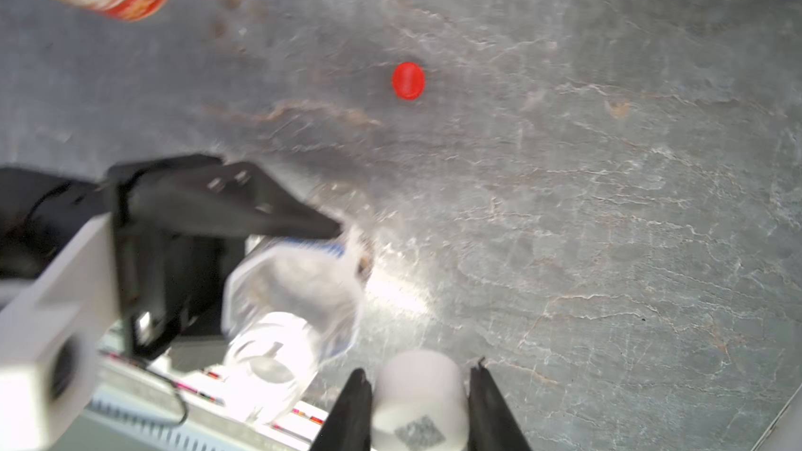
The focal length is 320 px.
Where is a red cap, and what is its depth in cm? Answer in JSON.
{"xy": [408, 79], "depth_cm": 28.4}
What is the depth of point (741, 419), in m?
0.343
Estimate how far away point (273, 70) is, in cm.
29.6
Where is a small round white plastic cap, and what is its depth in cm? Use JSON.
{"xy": [420, 420], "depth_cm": 8.4}
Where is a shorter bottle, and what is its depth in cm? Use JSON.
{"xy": [281, 336], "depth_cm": 11.7}
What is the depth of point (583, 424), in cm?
35.1
